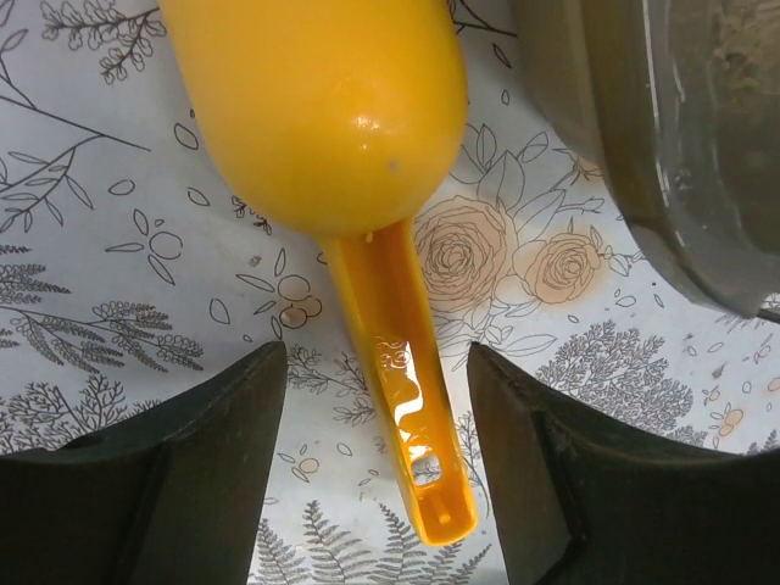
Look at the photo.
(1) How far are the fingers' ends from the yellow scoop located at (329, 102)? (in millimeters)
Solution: 83 mm.
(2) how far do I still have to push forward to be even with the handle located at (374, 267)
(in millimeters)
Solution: 8 mm.
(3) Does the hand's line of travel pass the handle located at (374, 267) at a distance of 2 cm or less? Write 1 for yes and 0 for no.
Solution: 0
